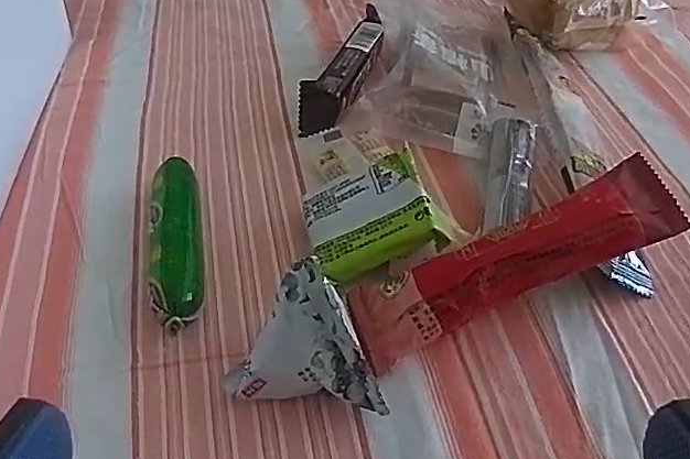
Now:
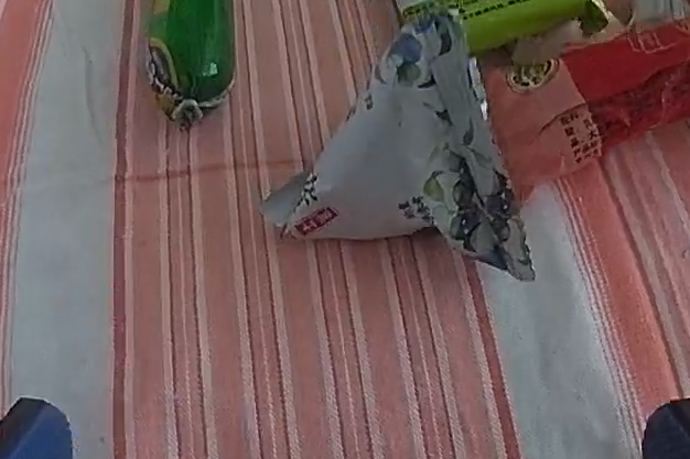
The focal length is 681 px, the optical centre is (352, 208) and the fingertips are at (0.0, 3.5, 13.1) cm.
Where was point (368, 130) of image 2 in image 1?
[275, 330]
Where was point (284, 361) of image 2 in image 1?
out of view
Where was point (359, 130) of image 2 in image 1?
[270, 330]
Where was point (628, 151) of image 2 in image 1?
[474, 325]
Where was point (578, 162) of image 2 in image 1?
[426, 338]
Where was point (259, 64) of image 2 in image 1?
[222, 289]
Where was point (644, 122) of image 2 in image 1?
[475, 305]
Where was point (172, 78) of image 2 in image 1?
[163, 304]
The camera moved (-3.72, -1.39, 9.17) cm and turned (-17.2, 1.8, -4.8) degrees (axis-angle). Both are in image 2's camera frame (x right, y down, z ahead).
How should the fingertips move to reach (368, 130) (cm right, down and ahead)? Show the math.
Same point in image 1: (275, 330)
Lens distortion: small
With the camera's turn undone = (275, 330) rotated by (17.2, -1.8, 4.8) degrees = (252, 116)
Parallax in x = 252 − 368 = -116 px
Pixels from centre = 252 − 352 = -100 px
Depth = (focal length × move right − pixels from centre × move ahead) ÷ parallax = (681 × (-3.72) − (-100) × 9.17) ÷ (-116) = (-2533.32 − (-917)) ÷ (-116) = -1616.32 ÷ (-116) = 13.9 cm
Right of the camera = (x − centre x) × depth ÷ focal length = (368 − 352) × 13.9 ÷ 681 = 0.3 cm
Down from the camera = (y − centre y) × depth ÷ focal length = (130 − 208) × 13.9 ÷ 681 = -1.6 cm
Offset = (right, down, depth) − fingertips = (0.3, -1.6, 13.9) − (0.0, 3.5, 13.1) = (0.3, -5.1, 0.8) cm
Is that point where the fingertips would close? no
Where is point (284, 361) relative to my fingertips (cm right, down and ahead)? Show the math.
Same point in image 1: out of view, so can't triangulate
Depth ≈ 14.4 cm
Right of the camera = (x − centre x) × depth ÷ focal length = (284 − 352) × 14.4 ÷ 681 = -1.4 cm
Down from the camera = (y − centre y) × depth ÷ focal length = (361 − 208) × 14.4 ÷ 681 = 3.2 cm
Offset = (right, down, depth) − fingertips = (-1.4, 3.2, 14.4) − (0.0, 3.5, 13.1) = (-1.4, -0.3, 1.3) cm
Is that point where the fingertips would close? maybe
